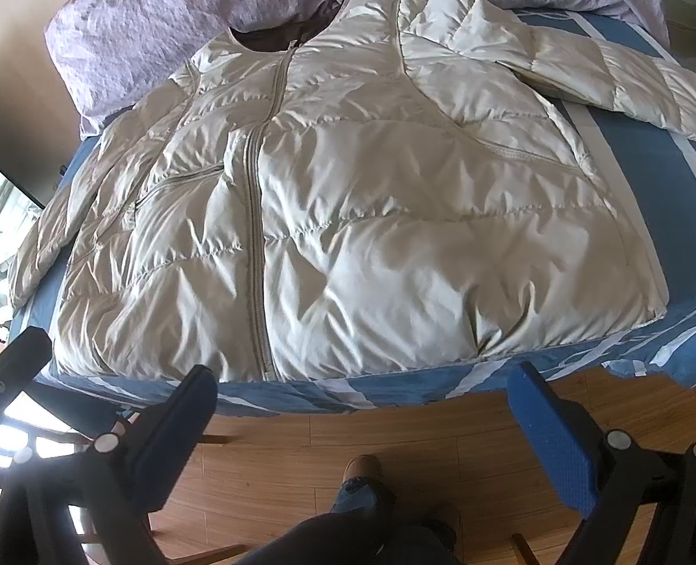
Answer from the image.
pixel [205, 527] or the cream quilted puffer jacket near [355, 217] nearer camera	the cream quilted puffer jacket near [355, 217]
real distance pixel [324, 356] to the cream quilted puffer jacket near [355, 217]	8.6 centimetres
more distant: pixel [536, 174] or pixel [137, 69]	pixel [137, 69]
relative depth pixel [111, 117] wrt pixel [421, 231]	28.6 centimetres
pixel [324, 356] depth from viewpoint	19.8 centimetres
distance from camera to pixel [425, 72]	28.9 centimetres
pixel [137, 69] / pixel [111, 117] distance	10.3 centimetres
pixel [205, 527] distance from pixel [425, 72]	123.2 centimetres
